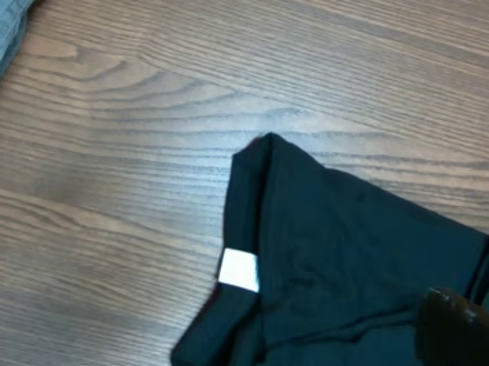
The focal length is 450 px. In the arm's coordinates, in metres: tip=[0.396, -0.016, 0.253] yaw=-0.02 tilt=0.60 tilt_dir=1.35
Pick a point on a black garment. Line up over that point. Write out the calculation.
Black garment: at (354, 249)
Going straight down, the gripper lands at: (159, 230)
Gap right in the image ≈ 0.154 m
Gap up in the image ≈ -0.014 m
Image right, in the arm's axes = (cos(yaw), sin(yaw)) = (cos(-0.02), sin(-0.02)) = (1.000, -0.020)
Image up, in the arm's axes = (-sin(yaw), cos(yaw)) = (0.020, 1.000)
Move = gap right · image right + gap up · image up = 0.154 · (1.000, -0.020) + (-0.014) · (0.020, 1.000) = (0.154, -0.017) m
Goal = tip + move = (0.396, -0.016) + (0.154, -0.017) = (0.550, -0.033) m
Length of the move = √(0.154² + (-0.017)²) = 0.155 m
Lined up already (within 0.02 m)? 0.155 ≥ 0.02, so no
